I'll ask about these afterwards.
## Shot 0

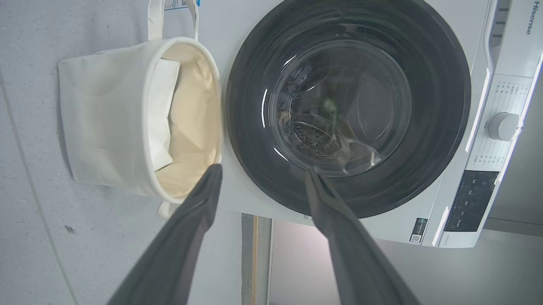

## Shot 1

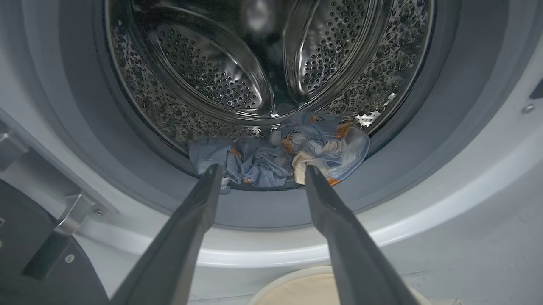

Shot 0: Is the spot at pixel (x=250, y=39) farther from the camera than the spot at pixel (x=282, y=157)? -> nope
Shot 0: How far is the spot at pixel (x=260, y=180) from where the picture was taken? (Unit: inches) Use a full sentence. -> The spot at pixel (x=260, y=180) lies at roughly 19.6 inches from the camera.
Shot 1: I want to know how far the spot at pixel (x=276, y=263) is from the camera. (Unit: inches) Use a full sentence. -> The spot at pixel (x=276, y=263) has a depth from the camera of 12.7 inches.
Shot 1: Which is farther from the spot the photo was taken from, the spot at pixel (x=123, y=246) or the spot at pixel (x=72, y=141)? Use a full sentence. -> Between the spot at pixel (x=123, y=246) and the spot at pixel (x=72, y=141), the object deeper in the scene is the spot at pixel (x=123, y=246).
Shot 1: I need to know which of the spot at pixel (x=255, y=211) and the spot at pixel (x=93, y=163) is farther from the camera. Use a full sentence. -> Between the spot at pixel (x=93, y=163) and the spot at pixel (x=255, y=211), the one that lies farther from the camera is the spot at pixel (x=255, y=211).
